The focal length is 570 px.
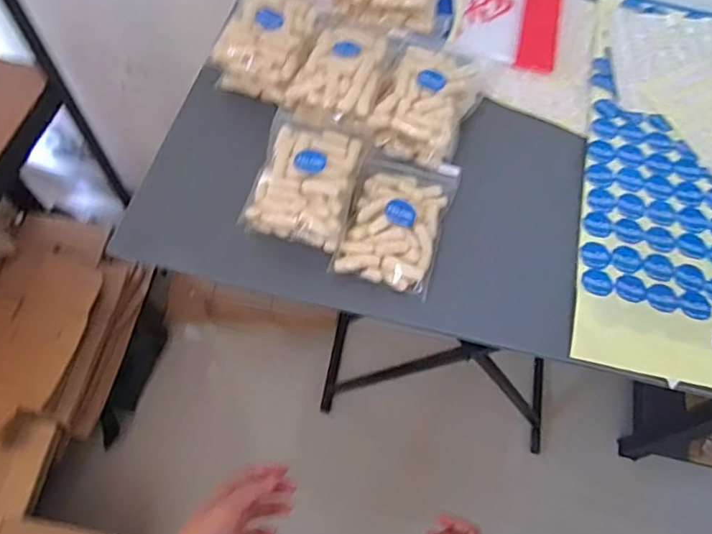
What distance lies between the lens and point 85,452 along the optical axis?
1.270 meters

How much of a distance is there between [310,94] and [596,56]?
13.80 inches

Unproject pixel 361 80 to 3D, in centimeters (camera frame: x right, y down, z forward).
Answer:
(0.5, -18.5, 56.4)

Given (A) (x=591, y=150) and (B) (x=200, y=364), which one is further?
(B) (x=200, y=364)

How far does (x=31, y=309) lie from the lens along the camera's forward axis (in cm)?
124.8

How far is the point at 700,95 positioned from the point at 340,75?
410mm

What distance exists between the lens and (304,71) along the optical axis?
576 mm

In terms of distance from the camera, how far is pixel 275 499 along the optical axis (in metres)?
0.501

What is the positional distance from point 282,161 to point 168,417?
1.246 m

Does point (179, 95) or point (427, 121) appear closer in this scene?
point (427, 121)

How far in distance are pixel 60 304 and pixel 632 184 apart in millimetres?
1136

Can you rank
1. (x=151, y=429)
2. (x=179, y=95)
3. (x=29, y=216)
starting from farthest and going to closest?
1. (x=151, y=429)
2. (x=29, y=216)
3. (x=179, y=95)

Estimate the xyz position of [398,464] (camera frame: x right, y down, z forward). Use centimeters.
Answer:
(12.3, 57.2, 164.7)

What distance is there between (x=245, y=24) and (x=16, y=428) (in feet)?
3.112

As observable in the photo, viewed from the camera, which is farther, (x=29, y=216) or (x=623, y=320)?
(x=29, y=216)

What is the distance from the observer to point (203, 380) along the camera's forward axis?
5.219 feet

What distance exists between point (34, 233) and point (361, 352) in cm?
84.4

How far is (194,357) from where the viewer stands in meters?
1.573

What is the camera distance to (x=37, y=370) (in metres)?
1.186

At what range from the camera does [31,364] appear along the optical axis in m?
1.194

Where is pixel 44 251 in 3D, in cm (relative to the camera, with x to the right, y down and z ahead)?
(-70.2, -3.4, 129.8)

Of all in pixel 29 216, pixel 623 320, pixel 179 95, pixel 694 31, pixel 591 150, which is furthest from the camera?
pixel 29 216

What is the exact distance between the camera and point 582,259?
53.3 centimetres
